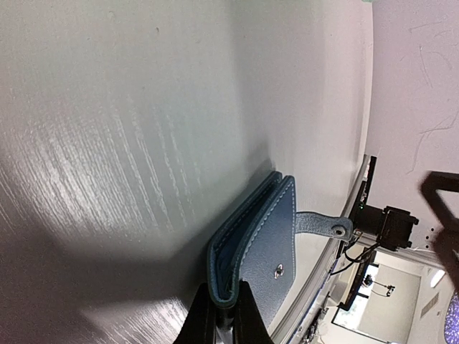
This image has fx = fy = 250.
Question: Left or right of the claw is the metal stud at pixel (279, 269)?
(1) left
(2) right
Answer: (2) right

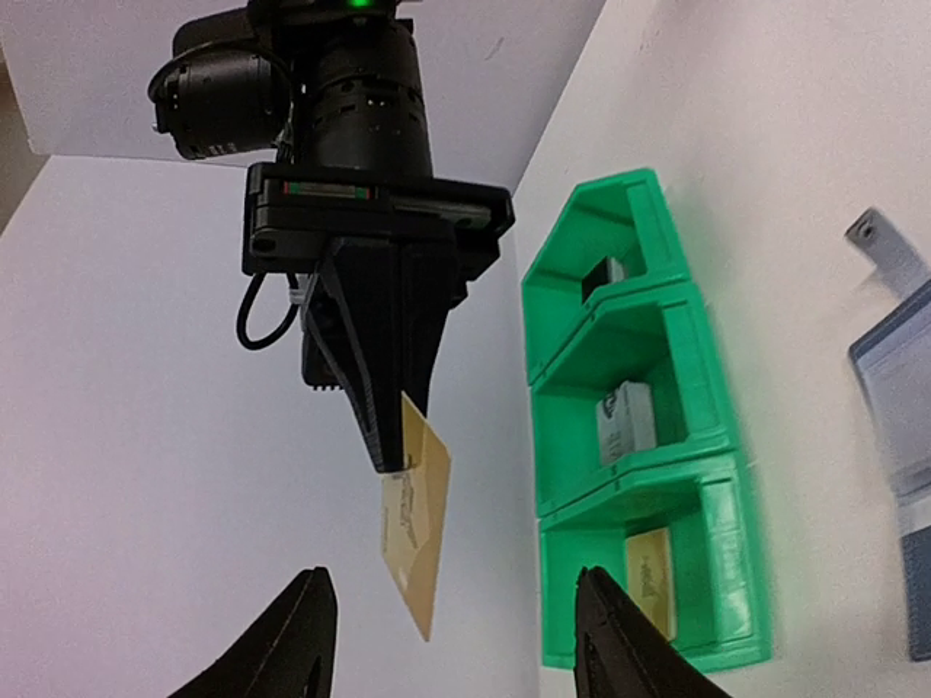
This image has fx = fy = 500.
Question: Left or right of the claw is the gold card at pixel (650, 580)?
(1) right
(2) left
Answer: (1) right

